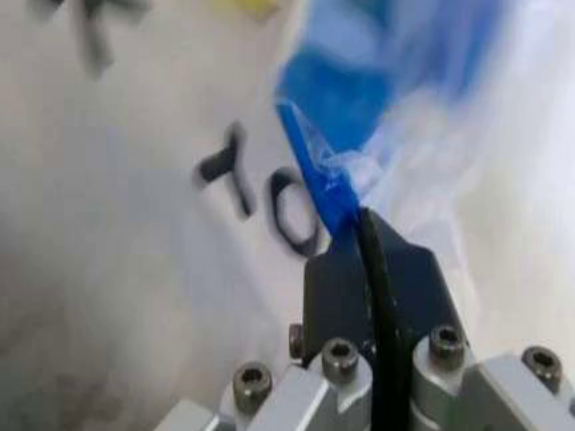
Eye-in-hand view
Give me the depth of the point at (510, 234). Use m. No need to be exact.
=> 0.28
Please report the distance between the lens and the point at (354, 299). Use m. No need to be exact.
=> 0.10
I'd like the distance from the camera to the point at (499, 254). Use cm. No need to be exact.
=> 29
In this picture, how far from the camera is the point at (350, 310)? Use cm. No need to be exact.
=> 10
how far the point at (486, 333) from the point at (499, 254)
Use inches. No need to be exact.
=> 2
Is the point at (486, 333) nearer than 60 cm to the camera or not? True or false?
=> true
